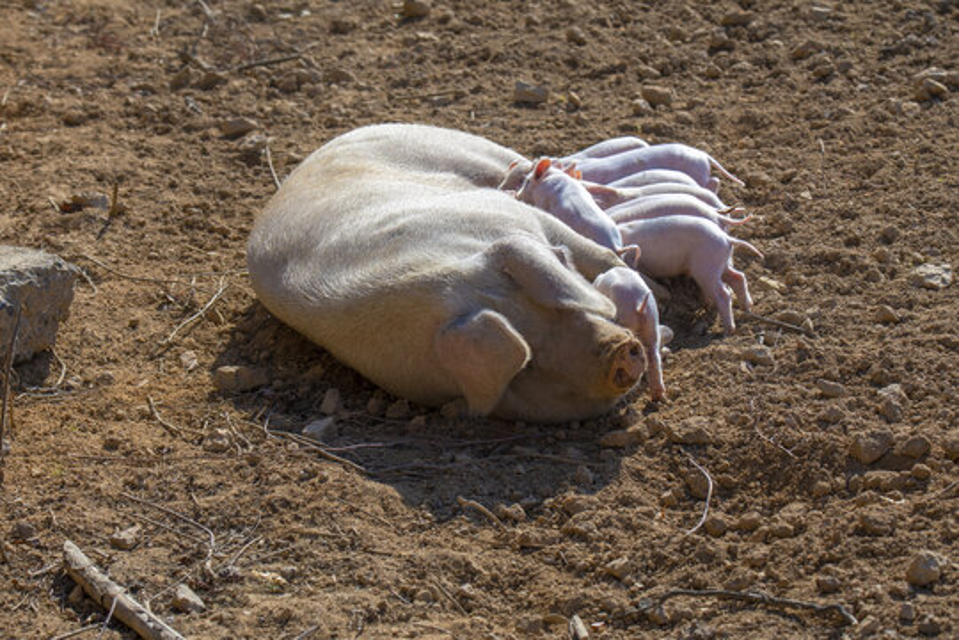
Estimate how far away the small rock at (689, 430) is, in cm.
498.4
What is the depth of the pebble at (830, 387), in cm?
510.9
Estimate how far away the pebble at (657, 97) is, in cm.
774.6
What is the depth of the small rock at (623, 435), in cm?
505.9
